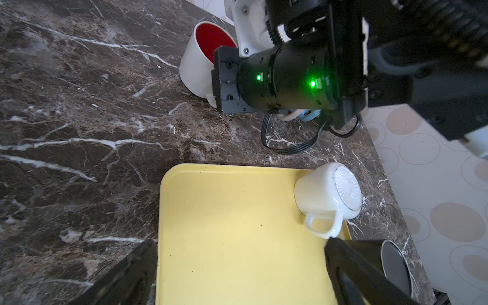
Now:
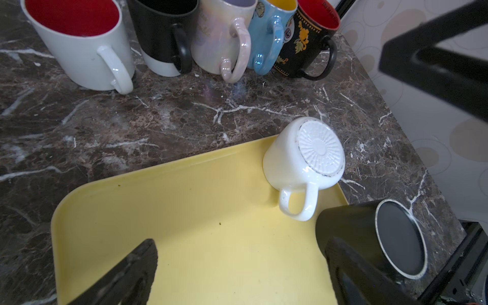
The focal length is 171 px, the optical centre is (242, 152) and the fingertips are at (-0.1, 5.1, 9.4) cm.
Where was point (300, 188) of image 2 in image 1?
[326, 215]
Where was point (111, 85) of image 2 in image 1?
[205, 96]
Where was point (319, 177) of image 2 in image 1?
[346, 209]
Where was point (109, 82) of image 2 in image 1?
[206, 95]
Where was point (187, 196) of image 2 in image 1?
[241, 195]
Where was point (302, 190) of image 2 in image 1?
[326, 217]
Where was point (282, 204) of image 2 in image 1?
[308, 224]
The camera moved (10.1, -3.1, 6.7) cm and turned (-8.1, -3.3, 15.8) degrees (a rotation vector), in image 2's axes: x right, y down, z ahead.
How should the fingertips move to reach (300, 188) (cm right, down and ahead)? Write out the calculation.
Match in image 1: (326, 215)
Lens distortion: small
With the camera's turn undone = (326, 215) rotated by (8.1, 3.3, -15.8) degrees = (346, 164)
Disparity in x = 346 - 300 = 46 px
Pixels from centre = 346 - 242 = 104 px
Depth = (focal length * move right - pixels from centre * move ahead) / disparity = (171 * 10.1 - 104 * 6.7) / 46 = (1727.1 - 696.8) / 46 = 1030.3 / 46 = 22.4 cm
Right of the camera: about 7.7 cm
Down from the camera: about 4.4 cm
Offset = (right, down, depth) - fingertips = (7.7, 4.4, 22.4) - (-0.1, 5.1, 9.4) = (7.8, -0.7, 13.0) cm
Would closing now pinch that exact spot? no
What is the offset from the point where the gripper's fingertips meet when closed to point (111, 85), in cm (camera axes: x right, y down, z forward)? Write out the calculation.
Match in image 1: (205, 96)
Lens distortion: small
With the camera's turn undone = (205, 96) rotated by (8.1, 3.3, -15.8) degrees = (196, 81)
Disparity in x = 196 - 111 = 85 px
Pixels from centre = 196 - 242 = -46 px
Depth = (focal length * move right - pixels from centre * move ahead) / disparity = (171 * 10.1 - (-46) * 6.7) / 85 = (1727.1 - (-308.2)) / 85 = 2035.3 / 85 = 23.9 cm
Right of the camera: about -18.2 cm
Down from the camera: about -8.8 cm
Offset = (right, down, depth) - fingertips = (-18.2, -8.8, 23.9) - (-0.1, 5.1, 9.4) = (-18.1, -13.9, 14.5) cm
Would closing now pinch that exact spot? no
